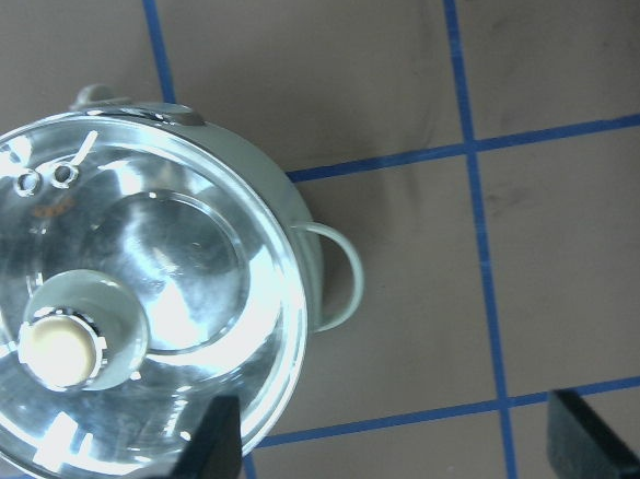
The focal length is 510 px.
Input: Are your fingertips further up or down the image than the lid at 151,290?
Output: In the image, the fingertips appear further down.
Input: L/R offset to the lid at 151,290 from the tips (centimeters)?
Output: From here, 17.2 cm left.
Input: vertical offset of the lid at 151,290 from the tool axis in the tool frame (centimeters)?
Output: Shift 2.2 cm down.
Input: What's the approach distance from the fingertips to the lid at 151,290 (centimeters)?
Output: Close to 23.9 cm.
